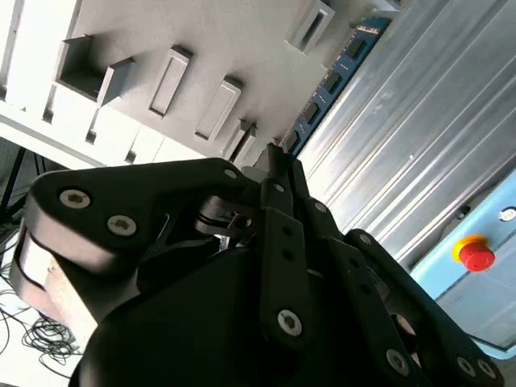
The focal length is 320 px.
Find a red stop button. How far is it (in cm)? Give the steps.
Location: (476, 254)
Edges: (464, 238), (481, 271)
Size in pixels = sqrt((481 - 464)^2 + (271 - 238)^2) = 37 px
Actual size: about 3.5 cm
Distance from the camera = focal length * actual size / size in pixels = 320 * 3.5 / 37 = 30.3 cm
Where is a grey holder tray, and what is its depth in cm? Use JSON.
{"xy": [202, 48], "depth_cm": 25.4}
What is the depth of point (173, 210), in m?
0.100
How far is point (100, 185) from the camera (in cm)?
8.2
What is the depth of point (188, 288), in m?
0.071
